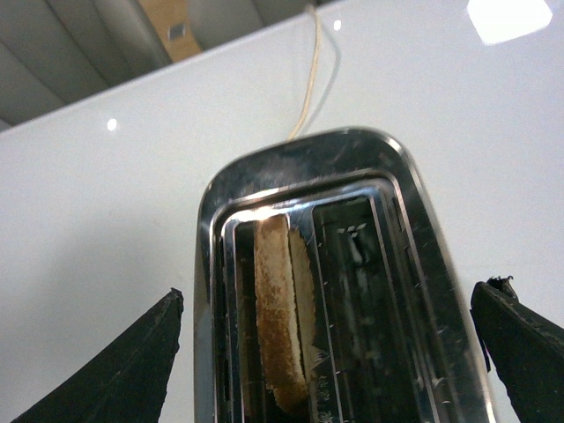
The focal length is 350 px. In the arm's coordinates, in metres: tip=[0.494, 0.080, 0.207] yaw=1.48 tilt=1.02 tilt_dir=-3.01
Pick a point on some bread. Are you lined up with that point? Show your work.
Bread: at (280, 253)
Spot straight below the gripper: (387, 361)
Gap right in the picture ≈ -0.031 m
Gap up in the picture ≈ 0.037 m
Picture right, in the arm's axes = (cos(yaw), sin(yaw)) = (cos(1.48), sin(1.48)) = (0.091, 0.996)
Picture up, in the arm's axes = (-sin(yaw), cos(yaw)) = (-0.996, 0.091)
Move = gap right × picture right + gap up × picture up = -0.031 × (0.091, 0.996) + 0.037 × (-0.996, 0.091) = (-0.040, -0.028) m
Target = tip + move = (0.494, 0.080) + (-0.040, -0.028) = (0.454, 0.052) m
Distance to move = √((-0.040)² + (-0.028)²) = 0.049 m
Lined up (within 0.02 m)? 0.049 ≥ 0.02, so no
